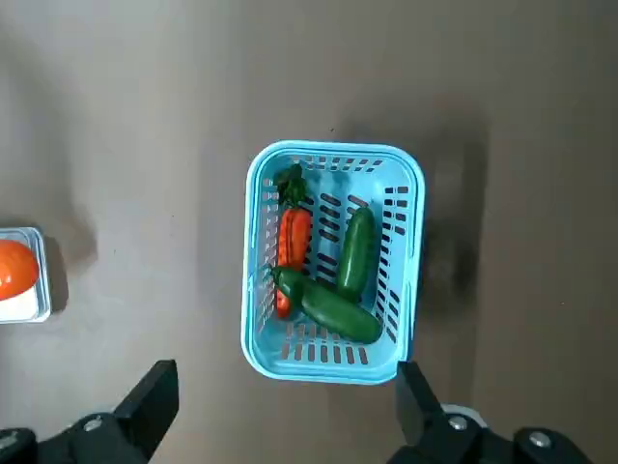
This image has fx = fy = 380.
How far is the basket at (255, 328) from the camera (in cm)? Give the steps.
Actual span ≈ 26.9 cm
Edges: (325, 382), (338, 143)
Span in pixels = √((338 - 325)² + (382 - 143)²) = 239 px
Depth = focal length × actual span / span in pixels = 380 × 26.9 / 239 = 42.8 cm
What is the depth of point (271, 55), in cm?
54.7
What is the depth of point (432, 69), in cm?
54.5
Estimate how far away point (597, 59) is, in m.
0.539
